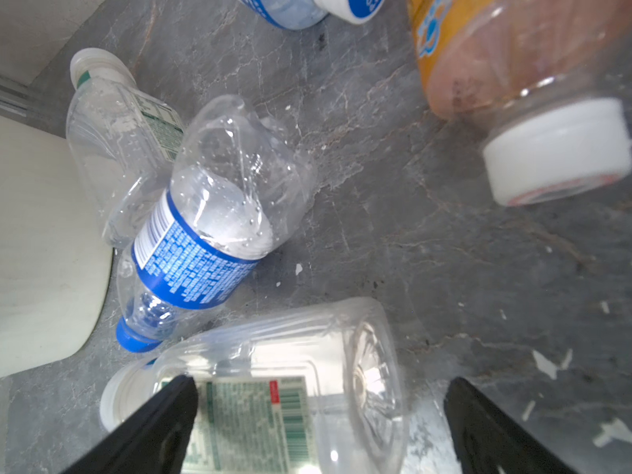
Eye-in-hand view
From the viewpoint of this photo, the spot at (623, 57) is 9.0 cm away.
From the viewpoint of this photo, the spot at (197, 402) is 9.5 cm away.
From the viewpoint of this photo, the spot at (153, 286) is 12.6 cm away.
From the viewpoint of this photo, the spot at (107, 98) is 16.4 cm away.
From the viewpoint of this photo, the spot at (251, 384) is 9.8 cm away.
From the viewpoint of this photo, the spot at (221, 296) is 13.7 cm away.
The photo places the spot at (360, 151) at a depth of 13.6 cm.
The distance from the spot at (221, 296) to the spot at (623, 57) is 18.4 cm.
